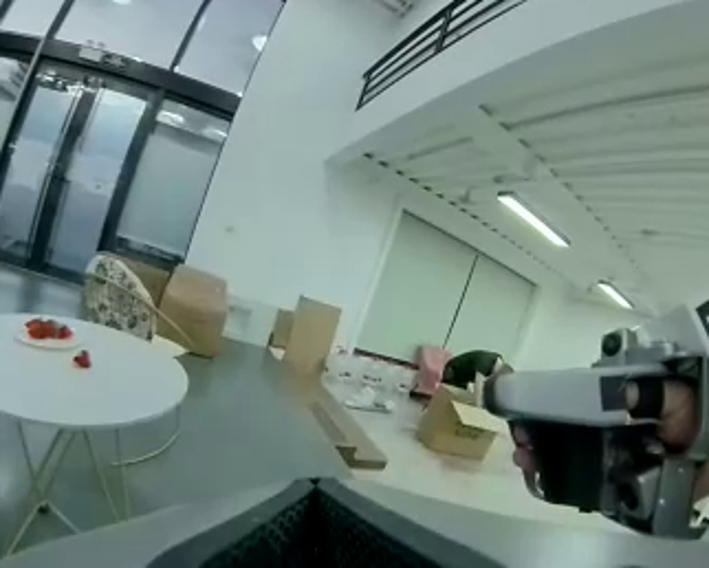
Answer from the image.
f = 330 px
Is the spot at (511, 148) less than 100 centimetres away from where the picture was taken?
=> Nope.
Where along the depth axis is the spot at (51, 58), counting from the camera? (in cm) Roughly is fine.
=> Roughly 260 centimetres.
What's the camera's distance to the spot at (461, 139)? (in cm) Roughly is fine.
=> Roughly 291 centimetres.
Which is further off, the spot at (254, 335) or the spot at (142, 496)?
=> The spot at (254, 335).
